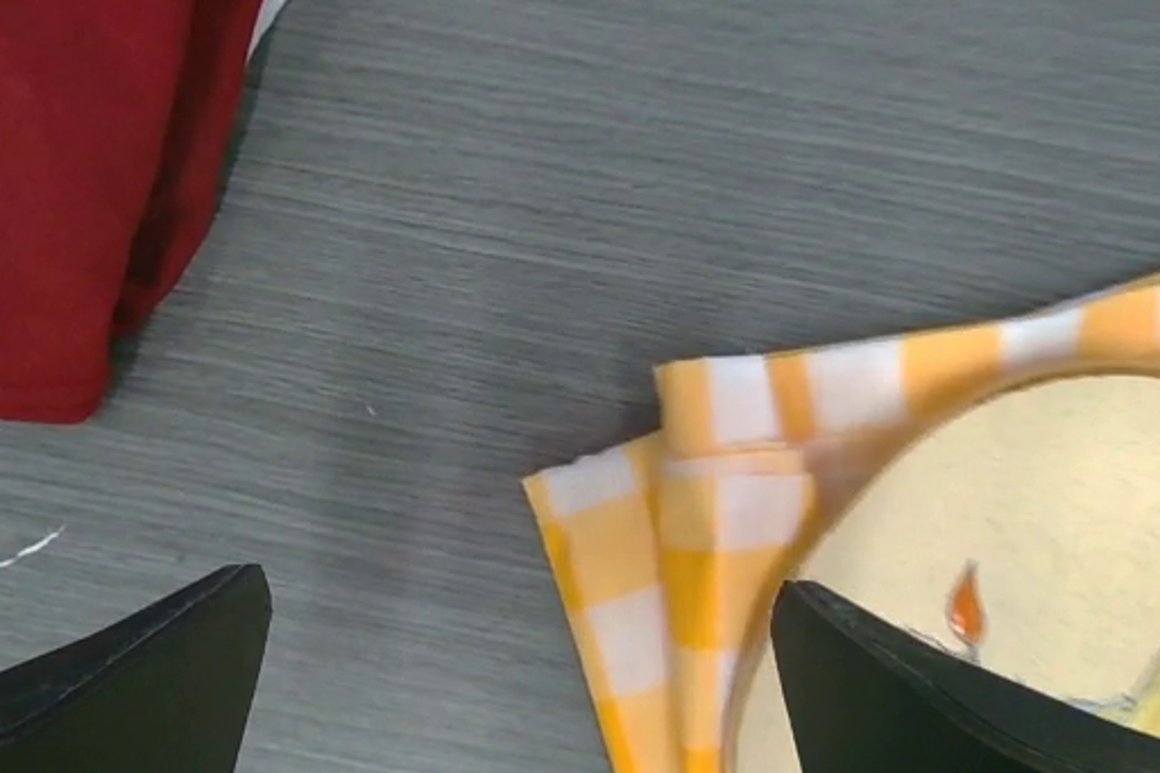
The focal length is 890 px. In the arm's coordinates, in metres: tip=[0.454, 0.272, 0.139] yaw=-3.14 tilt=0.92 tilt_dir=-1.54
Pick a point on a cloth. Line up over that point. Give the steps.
Cloth: at (671, 531)
Where the gripper would land: (533, 570)
Error right in the picture ≈ 0.037 m
Error up in the picture ≈ 0.012 m
Picture right, in the arm's axes = (cos(yaw), sin(yaw)) = (cos(-3.14), sin(-3.14)) = (-1.000, -0.002)
Picture up, in the arm's axes = (-sin(yaw), cos(yaw)) = (0.002, -1.000)
Move = error right × picture right + error up × picture up = 0.037 × (-1.000, -0.002) + 0.012 × (0.002, -1.000) = (-0.037, -0.012) m
Target = tip + move = (0.454, 0.272) + (-0.037, -0.012) = (0.417, 0.260) m
Length of the move = √((-0.037)² + (-0.012)²) = 0.039 m
Already lined up (within 0.02 m)? 0.039 ≥ 0.02, so no
